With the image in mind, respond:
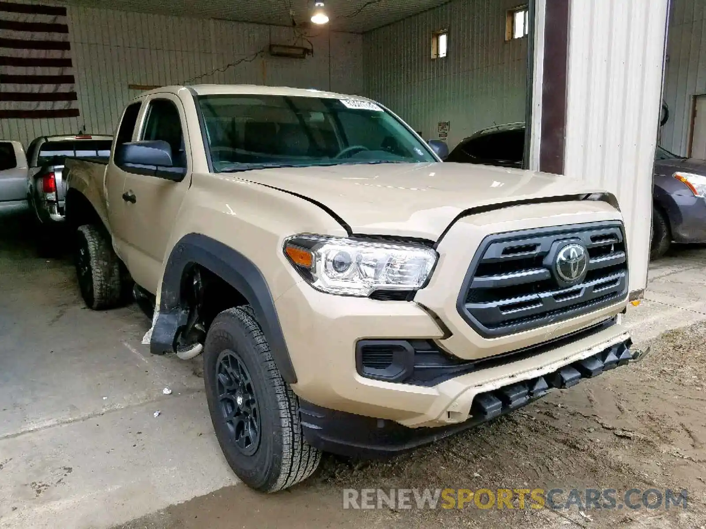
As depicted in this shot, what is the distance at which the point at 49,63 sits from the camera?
14.9m

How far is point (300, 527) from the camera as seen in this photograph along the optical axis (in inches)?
89.0

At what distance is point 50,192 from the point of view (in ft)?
21.5

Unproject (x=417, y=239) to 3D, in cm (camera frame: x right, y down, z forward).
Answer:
(22, -9, 192)

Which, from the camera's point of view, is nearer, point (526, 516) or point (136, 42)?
point (526, 516)

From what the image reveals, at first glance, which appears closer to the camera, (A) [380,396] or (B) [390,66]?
(A) [380,396]

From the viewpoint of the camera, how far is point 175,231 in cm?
285

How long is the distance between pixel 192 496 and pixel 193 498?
0.02 meters

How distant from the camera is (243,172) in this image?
9.04 feet

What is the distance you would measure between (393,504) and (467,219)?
4.19ft

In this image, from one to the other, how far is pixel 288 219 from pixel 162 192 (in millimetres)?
1433

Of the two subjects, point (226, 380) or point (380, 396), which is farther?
point (226, 380)

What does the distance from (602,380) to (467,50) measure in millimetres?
13558

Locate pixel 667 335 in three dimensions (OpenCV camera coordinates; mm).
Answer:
(2496, 562, 4449)

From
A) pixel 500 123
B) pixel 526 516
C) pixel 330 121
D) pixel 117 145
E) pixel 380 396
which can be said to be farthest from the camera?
pixel 500 123

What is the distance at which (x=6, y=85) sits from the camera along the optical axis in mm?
14586

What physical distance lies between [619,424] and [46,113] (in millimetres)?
16300

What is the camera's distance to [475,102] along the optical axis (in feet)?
50.7

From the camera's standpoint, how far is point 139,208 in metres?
3.62

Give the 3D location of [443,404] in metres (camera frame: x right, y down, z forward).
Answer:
(0.30, 0.47, 1.88)

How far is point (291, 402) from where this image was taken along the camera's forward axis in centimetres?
214

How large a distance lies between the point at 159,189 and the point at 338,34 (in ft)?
56.3

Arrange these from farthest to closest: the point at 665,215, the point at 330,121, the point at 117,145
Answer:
the point at 665,215 → the point at 117,145 → the point at 330,121
